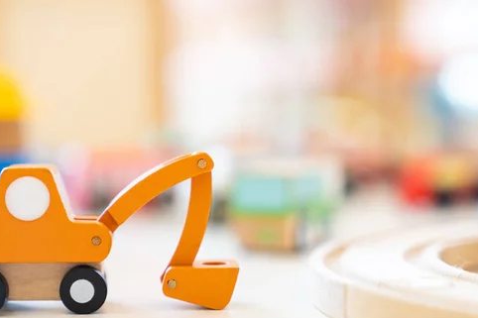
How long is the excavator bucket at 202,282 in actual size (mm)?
29 mm
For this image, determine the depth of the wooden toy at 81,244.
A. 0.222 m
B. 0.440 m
B
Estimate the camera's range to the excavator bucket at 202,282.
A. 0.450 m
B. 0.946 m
A
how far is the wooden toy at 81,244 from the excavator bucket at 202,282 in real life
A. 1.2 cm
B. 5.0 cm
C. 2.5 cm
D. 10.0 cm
B
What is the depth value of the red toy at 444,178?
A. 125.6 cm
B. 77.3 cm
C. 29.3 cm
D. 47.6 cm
B
